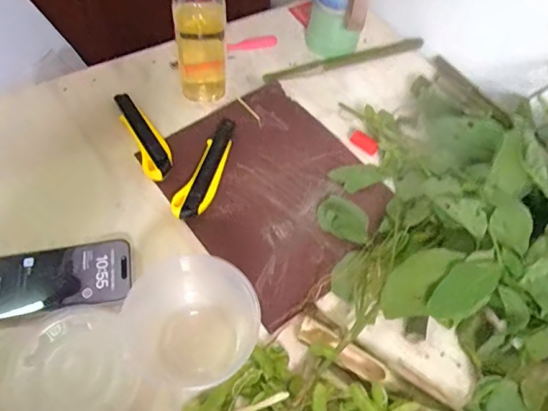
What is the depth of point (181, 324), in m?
0.362
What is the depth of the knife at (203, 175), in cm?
52.5
